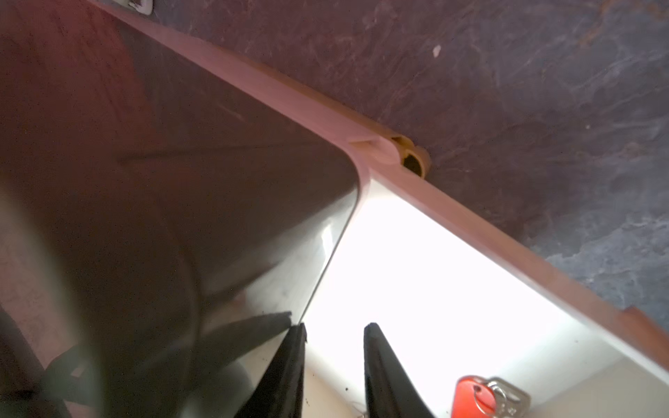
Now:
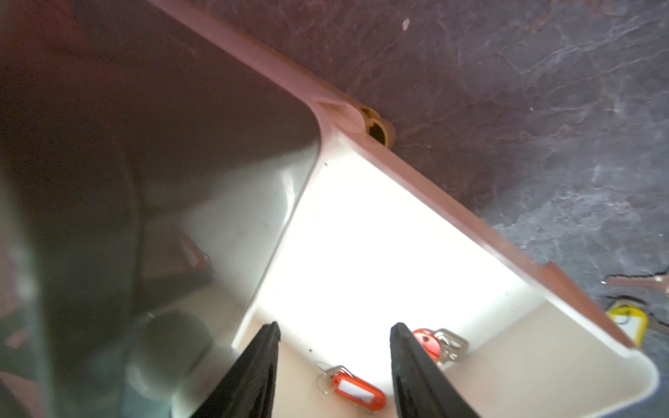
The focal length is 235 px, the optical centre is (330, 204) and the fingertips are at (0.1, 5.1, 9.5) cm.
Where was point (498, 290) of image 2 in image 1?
[563, 336]
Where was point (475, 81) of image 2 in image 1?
[517, 101]
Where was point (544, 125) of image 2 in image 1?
[606, 144]
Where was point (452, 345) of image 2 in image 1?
[509, 398]
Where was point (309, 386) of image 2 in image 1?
out of view
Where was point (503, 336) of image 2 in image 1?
[575, 393]
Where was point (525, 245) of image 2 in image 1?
[592, 278]
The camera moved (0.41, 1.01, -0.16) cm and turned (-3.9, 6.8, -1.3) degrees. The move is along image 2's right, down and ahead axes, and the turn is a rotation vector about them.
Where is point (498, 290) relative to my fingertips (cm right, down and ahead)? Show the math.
Same point in image 1: (563, 336)
Lens distortion: small, but non-square pixels can throw off triangulation
Estimated depth ≈ 14.7 cm
Right of the camera ≈ 10.5 cm
Down from the camera ≈ 5.0 cm
Offset = (right, down, depth) - fingertips = (10.5, 5.0, 14.7) - (0.1, 5.1, 9.5) = (10.4, -0.1, 5.2) cm
Would closing now pinch that exact spot? no
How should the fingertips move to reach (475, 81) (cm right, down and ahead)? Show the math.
Same point in image 1: (517, 101)
Lens distortion: small, but non-square pixels can throw off triangulation
Estimated depth ≈ 18.0 cm
Right of the camera ≈ 11.1 cm
Down from the camera ≈ -8.8 cm
Offset = (right, down, depth) - fingertips = (11.1, -8.8, 18.0) - (0.1, 5.1, 9.5) = (11.0, -13.9, 8.5) cm
Would closing now pinch that exact spot? no
